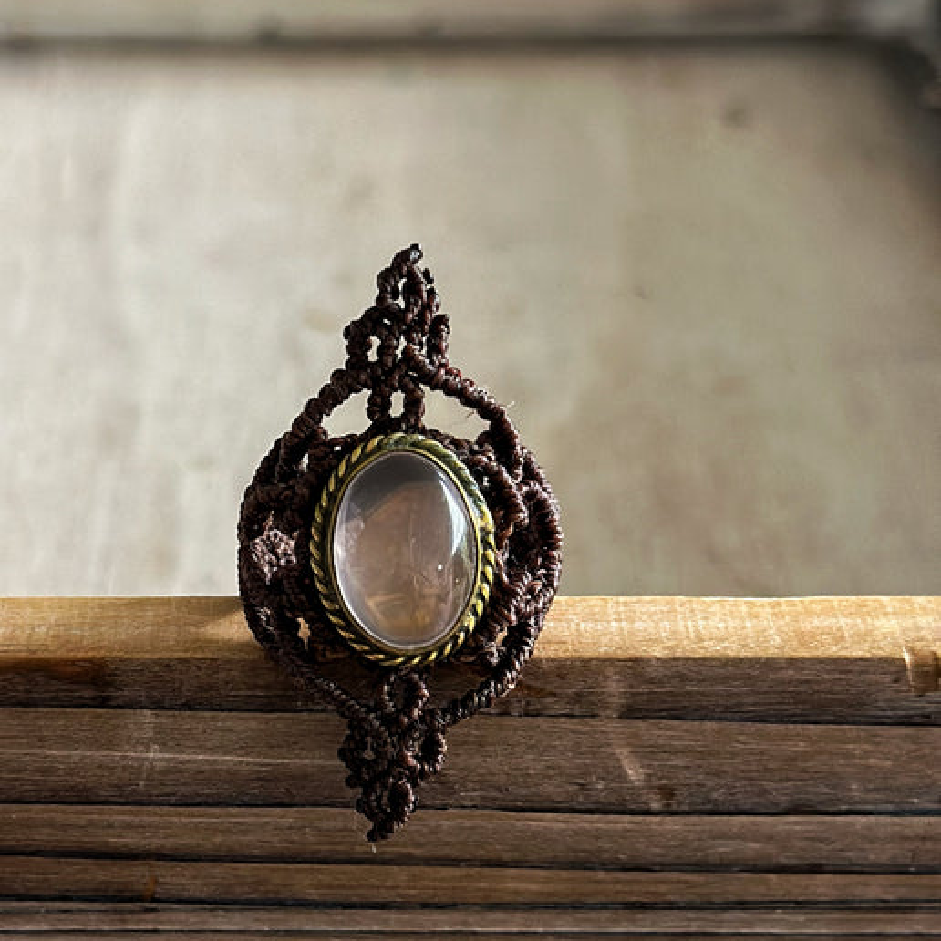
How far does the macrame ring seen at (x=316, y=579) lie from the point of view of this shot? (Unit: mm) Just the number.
237

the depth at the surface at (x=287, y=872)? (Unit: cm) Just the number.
25.1

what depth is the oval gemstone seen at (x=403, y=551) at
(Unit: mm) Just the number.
235

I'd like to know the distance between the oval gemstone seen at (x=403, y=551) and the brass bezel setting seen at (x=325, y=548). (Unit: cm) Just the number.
0.7

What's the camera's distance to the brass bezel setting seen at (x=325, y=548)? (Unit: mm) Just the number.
236

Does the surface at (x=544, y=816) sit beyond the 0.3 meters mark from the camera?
nope

